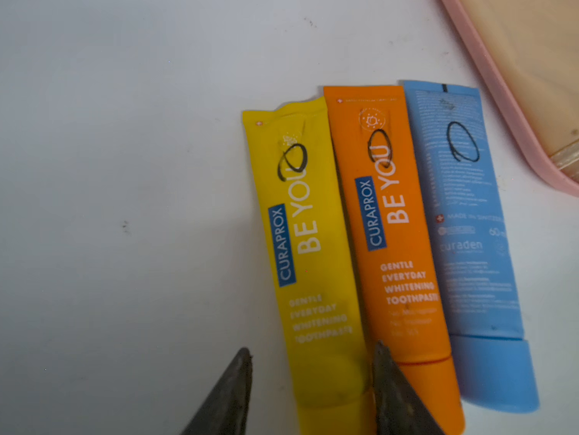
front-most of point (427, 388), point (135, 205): point (427, 388)
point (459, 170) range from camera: 11.7 cm
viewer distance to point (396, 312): 9.4 cm
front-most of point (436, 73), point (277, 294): point (277, 294)
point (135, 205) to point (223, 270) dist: 5.1 cm
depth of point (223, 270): 12.2 cm
